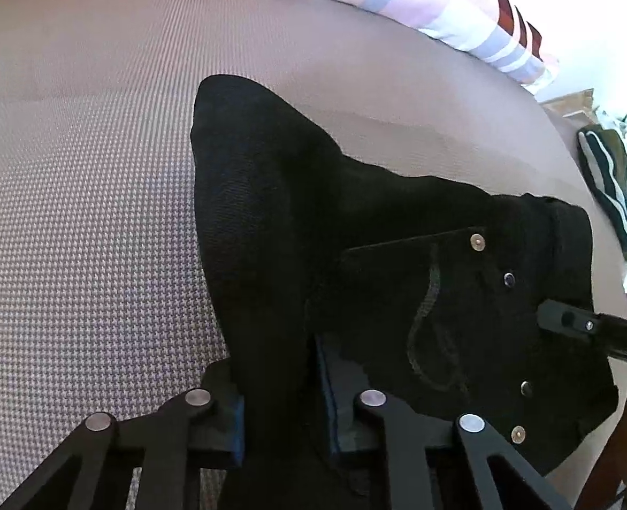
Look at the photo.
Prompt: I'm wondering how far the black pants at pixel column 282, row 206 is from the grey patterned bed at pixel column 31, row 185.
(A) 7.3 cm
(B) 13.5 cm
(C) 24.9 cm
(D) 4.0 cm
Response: (B) 13.5 cm

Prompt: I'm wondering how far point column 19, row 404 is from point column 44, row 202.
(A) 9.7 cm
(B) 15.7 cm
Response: (A) 9.7 cm

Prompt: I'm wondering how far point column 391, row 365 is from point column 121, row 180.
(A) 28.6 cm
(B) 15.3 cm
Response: (B) 15.3 cm

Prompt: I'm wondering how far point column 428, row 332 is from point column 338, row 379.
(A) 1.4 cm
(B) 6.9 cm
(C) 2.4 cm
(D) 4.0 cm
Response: (B) 6.9 cm

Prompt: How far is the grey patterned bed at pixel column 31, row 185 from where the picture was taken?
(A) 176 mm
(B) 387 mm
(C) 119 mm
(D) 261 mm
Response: (C) 119 mm

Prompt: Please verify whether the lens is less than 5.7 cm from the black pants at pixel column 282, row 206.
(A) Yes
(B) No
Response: (B) No

